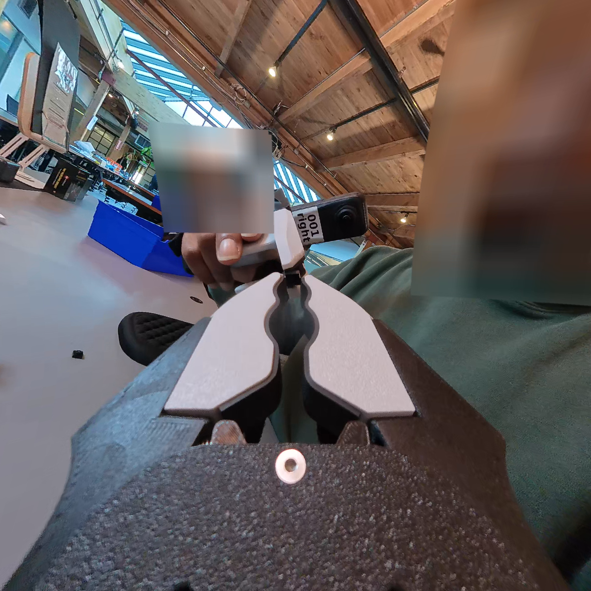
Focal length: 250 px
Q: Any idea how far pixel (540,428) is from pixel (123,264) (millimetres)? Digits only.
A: 756
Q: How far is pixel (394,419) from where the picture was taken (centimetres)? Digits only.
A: 6.2
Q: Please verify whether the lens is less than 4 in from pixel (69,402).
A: no
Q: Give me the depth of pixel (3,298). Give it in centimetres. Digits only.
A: 26.7
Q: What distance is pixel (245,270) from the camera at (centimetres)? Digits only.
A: 21.8
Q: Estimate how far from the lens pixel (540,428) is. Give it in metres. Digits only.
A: 0.194
